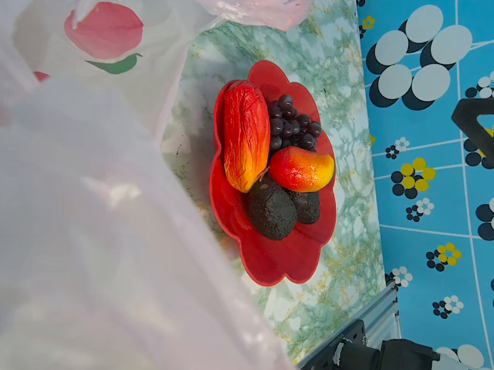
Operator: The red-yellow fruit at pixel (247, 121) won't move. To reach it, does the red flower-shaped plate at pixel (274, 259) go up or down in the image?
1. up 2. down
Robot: 1
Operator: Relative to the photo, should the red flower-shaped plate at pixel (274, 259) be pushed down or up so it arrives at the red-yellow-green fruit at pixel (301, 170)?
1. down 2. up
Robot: 2
